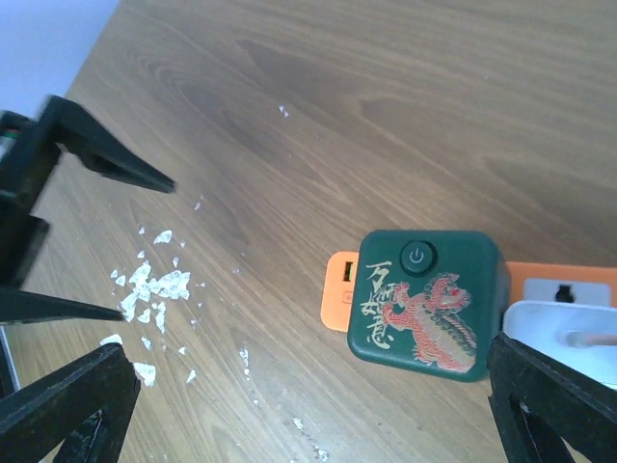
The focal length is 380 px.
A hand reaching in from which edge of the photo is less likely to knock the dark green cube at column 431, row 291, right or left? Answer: Left.
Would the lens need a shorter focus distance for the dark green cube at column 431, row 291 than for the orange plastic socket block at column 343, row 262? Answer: Yes.
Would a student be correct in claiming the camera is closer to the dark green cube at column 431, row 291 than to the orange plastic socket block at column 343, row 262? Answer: Yes.
